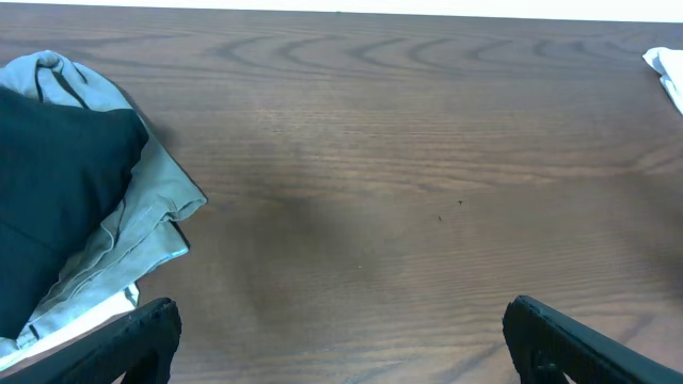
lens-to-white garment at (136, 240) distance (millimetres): 324
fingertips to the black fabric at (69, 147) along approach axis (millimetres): 181
